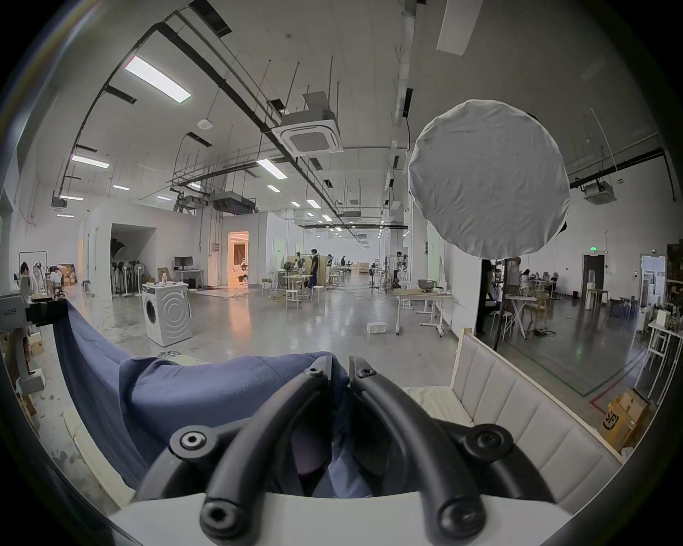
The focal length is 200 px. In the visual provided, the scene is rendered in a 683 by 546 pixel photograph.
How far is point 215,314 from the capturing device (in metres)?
3.984

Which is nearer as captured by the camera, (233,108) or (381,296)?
(233,108)

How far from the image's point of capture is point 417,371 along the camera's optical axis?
201.3 cm

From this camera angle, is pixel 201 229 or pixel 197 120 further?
pixel 201 229

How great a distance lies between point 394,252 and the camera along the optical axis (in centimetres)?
756.3

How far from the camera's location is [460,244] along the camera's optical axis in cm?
103.2

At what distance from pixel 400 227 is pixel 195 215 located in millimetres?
8265

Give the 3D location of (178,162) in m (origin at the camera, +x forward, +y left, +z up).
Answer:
(5.177, 6.148, 4.162)

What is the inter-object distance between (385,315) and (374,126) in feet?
17.380

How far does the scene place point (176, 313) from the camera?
2.218 meters

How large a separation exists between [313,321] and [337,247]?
169.32 inches

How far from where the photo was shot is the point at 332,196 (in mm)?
8617

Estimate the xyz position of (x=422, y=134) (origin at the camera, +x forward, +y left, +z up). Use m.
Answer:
(0.740, -0.372, 0.640)

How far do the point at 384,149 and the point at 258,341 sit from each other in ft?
22.187

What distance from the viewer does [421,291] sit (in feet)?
11.414

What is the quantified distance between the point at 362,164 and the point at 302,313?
595.8 centimetres

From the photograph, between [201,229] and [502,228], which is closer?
[502,228]

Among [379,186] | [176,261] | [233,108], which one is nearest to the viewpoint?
[233,108]

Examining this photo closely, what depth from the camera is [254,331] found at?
3.231 metres

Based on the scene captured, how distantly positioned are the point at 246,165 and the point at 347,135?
3.227 metres

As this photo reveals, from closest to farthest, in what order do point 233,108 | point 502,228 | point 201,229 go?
point 502,228
point 233,108
point 201,229

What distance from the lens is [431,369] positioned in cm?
200.0

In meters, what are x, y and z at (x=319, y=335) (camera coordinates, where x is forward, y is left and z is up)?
(3.244, 0.368, -1.043)
